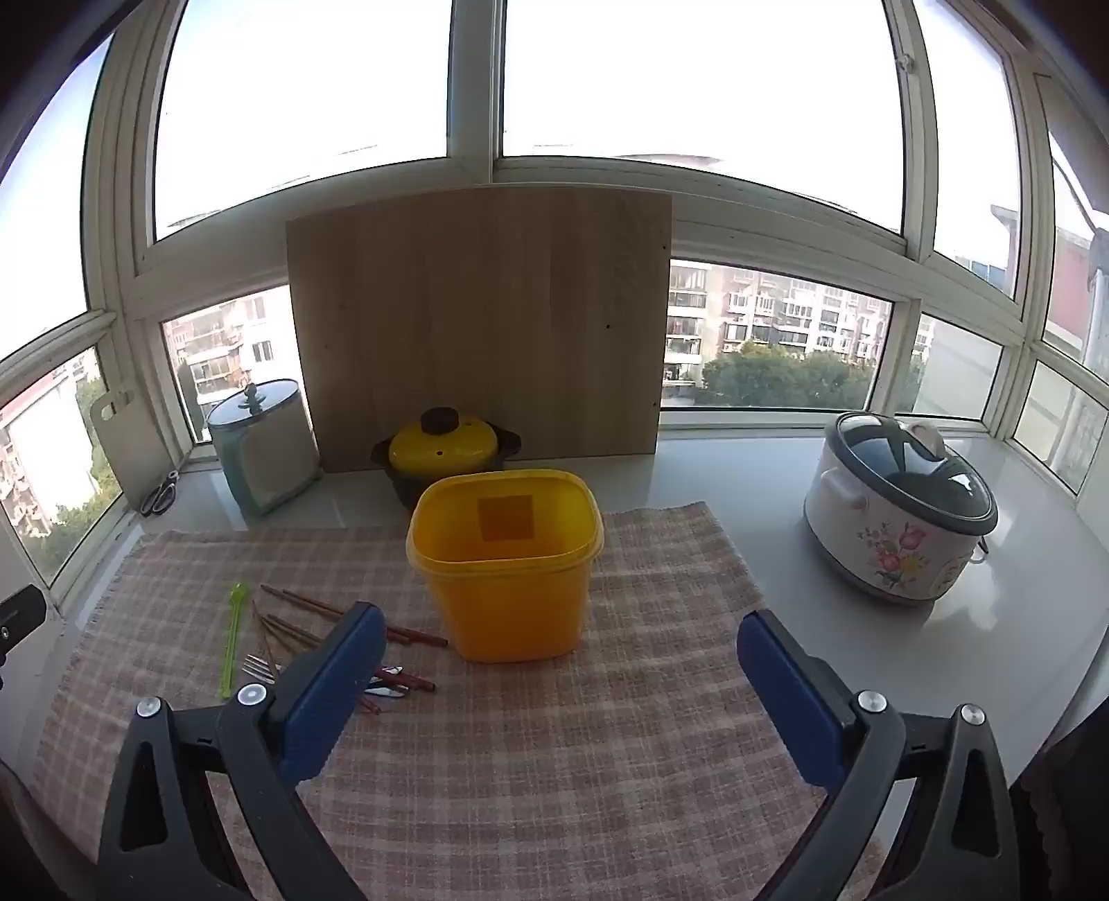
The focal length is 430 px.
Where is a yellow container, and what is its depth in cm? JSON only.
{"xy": [505, 561], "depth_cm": 28.1}
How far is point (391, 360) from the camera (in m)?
0.566
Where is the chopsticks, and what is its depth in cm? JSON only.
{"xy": [311, 603], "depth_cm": 40.5}
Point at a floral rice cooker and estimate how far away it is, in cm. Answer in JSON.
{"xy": [902, 505], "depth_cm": 33.6}
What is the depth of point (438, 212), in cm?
47.0
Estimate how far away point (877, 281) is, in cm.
58.9
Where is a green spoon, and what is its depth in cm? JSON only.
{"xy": [231, 637], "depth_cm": 35.2}
